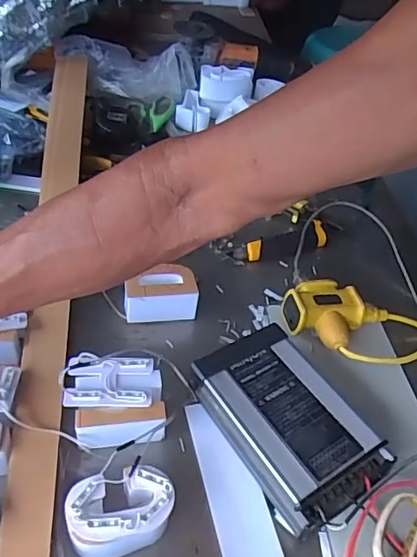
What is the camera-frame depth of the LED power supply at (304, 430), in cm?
50.4
